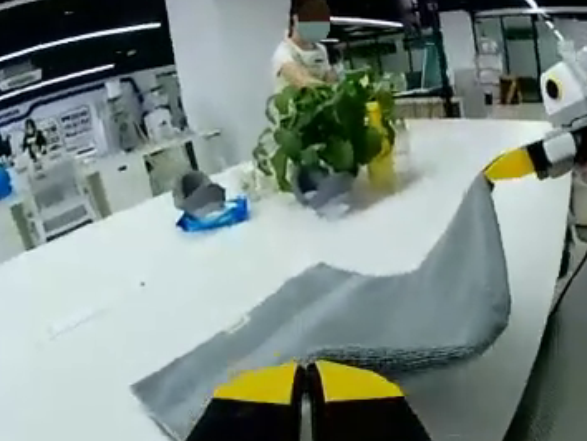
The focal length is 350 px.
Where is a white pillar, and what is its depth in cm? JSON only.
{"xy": [228, 7], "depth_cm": 316.3}
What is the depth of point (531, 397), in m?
0.252
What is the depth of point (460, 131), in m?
1.434
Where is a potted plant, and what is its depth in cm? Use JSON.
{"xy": [320, 138], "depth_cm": 80.3}
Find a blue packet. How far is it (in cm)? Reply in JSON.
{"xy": [236, 209], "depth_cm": 80.0}
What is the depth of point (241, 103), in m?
3.413
